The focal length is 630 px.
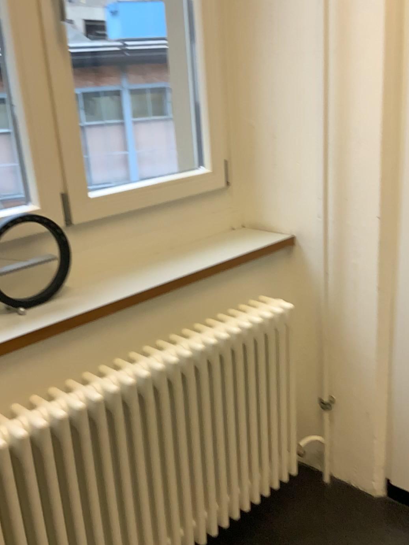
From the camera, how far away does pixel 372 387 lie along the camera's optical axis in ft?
6.56

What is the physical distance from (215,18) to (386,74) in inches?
23.7

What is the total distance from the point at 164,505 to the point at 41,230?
2.61 ft

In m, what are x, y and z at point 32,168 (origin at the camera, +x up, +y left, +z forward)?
(0.26, 0.43, 1.60)

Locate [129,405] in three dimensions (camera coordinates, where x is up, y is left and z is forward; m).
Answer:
(-0.32, 0.18, 1.53)

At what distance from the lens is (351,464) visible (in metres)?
2.14

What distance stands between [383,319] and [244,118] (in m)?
0.77

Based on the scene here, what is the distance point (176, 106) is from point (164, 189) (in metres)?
0.39

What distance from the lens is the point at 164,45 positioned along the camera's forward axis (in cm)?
213

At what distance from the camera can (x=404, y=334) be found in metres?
1.87

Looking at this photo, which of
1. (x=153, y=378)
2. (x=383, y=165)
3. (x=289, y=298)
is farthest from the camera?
(x=289, y=298)

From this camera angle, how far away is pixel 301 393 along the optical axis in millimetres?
2164

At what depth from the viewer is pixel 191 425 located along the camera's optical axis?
5.56 feet

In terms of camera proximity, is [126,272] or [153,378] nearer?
[153,378]

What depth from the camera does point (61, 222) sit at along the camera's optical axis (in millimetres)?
1699

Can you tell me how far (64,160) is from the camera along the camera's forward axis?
1.67m

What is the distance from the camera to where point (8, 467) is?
1312mm

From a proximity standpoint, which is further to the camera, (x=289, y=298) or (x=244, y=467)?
(x=289, y=298)

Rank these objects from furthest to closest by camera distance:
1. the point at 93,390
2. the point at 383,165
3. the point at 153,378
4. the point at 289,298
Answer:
the point at 289,298 → the point at 383,165 → the point at 153,378 → the point at 93,390

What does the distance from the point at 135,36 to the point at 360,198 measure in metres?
1.04

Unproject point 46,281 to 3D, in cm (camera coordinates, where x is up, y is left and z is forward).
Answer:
(-2, 41, 166)

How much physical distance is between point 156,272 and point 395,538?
3.61 feet

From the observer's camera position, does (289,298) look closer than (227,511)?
No
